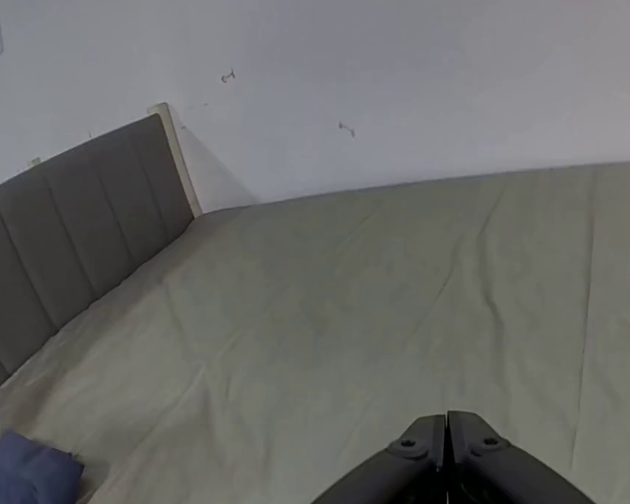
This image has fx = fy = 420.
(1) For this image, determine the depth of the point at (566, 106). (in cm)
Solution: About 86.5 centimetres.
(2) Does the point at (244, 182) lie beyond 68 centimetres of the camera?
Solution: Yes.
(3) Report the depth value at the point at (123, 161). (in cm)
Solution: About 114.6 centimetres.
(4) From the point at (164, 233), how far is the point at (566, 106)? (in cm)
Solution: About 119.3 centimetres.
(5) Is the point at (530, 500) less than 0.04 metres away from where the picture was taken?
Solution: No.
